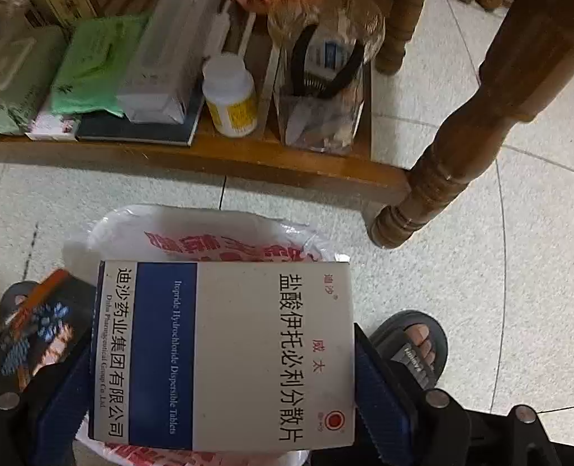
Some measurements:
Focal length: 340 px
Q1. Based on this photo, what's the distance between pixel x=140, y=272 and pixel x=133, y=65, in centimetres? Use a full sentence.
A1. The distance of pixel x=140, y=272 from pixel x=133, y=65 is about 30.2cm.

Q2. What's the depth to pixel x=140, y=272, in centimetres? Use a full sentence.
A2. Along the camera's viewing axis, pixel x=140, y=272 is 9.9cm out.

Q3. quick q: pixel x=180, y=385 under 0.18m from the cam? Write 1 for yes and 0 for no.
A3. 1

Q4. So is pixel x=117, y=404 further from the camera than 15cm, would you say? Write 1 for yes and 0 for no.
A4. 0

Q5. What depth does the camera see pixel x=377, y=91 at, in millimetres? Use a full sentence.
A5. The z-distance from the camera to pixel x=377, y=91 is 593mm.

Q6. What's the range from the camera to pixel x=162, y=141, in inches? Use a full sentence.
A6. Along the camera's viewing axis, pixel x=162, y=141 is 13.5in out.

